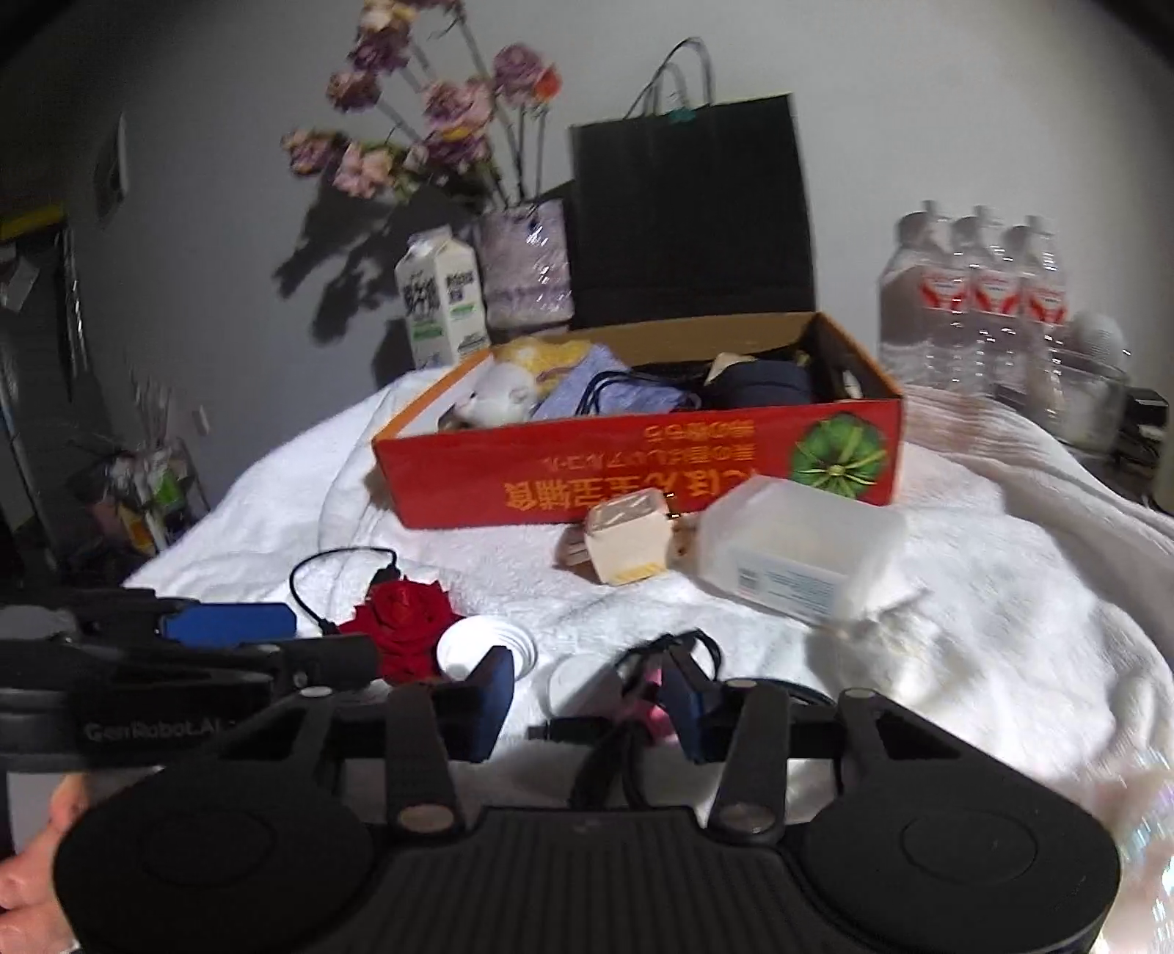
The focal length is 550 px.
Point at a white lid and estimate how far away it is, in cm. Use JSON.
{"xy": [470, 637], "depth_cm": 21.5}
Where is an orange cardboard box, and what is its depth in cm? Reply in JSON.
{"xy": [548, 472], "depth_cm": 31.3}
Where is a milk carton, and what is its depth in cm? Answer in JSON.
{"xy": [438, 279], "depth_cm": 55.6}
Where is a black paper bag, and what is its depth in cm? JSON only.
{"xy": [690, 203], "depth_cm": 46.4}
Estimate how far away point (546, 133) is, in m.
0.561
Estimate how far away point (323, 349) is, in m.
0.929
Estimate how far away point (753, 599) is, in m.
0.227
